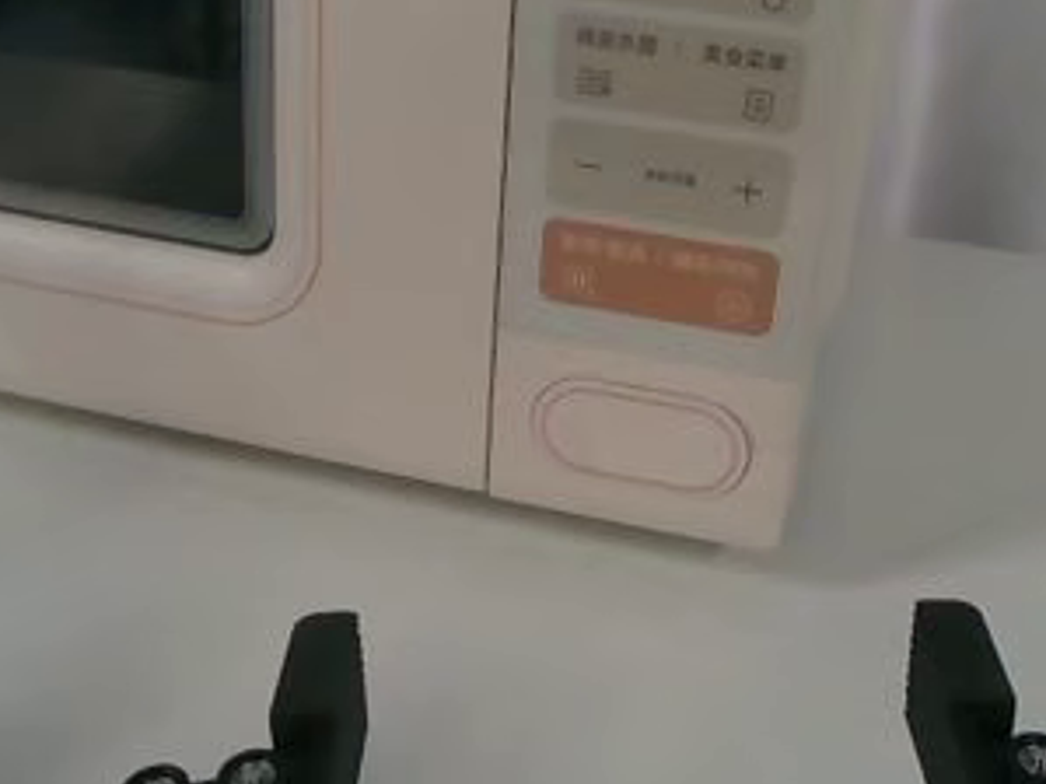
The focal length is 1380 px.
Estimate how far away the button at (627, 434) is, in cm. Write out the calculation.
Physical size ≈ 5.7 cm
Edges: (533, 417), (750, 456)
Apparent size = √((750 − 533)² + (456 − 417)²) = 220 px
Distance = focal length × physical size / apparent size = 1380 × 5.7 / 220 = 35.8 cm
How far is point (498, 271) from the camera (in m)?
0.350
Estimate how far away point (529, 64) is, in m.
0.328
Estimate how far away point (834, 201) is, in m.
0.332
